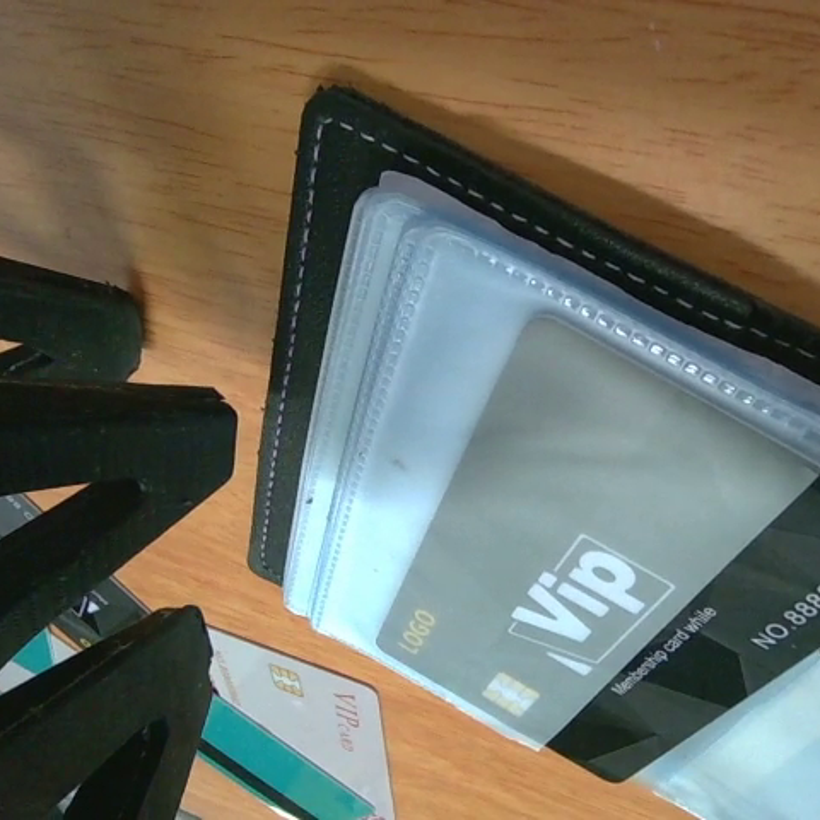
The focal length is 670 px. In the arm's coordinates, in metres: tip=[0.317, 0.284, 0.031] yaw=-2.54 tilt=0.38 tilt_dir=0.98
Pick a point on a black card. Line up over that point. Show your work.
Black card: pixel (653, 617)
Going straight down, the gripper lands at: (535, 597)
Gap right in the picture ≈ 0.017 m
Gap up in the picture ≈ 0.003 m
Picture right, in the arm's axes = (cos(yaw), sin(yaw)) = (cos(-2.54), sin(-2.54)) = (-0.824, -0.566)
Picture up, in the arm's axes = (-sin(yaw), cos(yaw)) = (0.566, -0.824)
Move = gap right × picture right + gap up × picture up = 0.017 × (-0.824, -0.566) + 0.003 × (0.566, -0.824) = (-0.012, -0.012) m
New position = tip + move = (0.317, 0.284) + (-0.012, -0.012) = (0.305, 0.272) m
Length of the move = √((-0.012)² + (-0.012)²) = 0.017 m
Lined up already (within 0.02 m)? 0.017 < 0.02, so yes
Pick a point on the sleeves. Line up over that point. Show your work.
Sleeves: pixel (371, 393)
Going straight down, the gripper lands at: (535, 597)
Gap right in the picture ≈ -0.025 m
Gap up in the picture ≈ 0.031 m
Picture right, in the arm's axes = (cos(yaw), sin(yaw)) = (cos(-2.54), sin(-2.54)) = (-0.824, -0.566)
Picture up, in the arm's axes = (-sin(yaw), cos(yaw)) = (0.566, -0.824)
Move = gap right × picture right + gap up × picture up = -0.025 × (-0.824, -0.566) + 0.031 × (0.566, -0.824) = (0.038, -0.011) m
New position = tip + move = (0.317, 0.284) + (0.038, -0.011) = (0.355, 0.273) m
Length of the move = √(0.038² + (-0.011)²) = 0.040 m
Lined up already (within 0.02 m)? 0.040 ≥ 0.02, so no
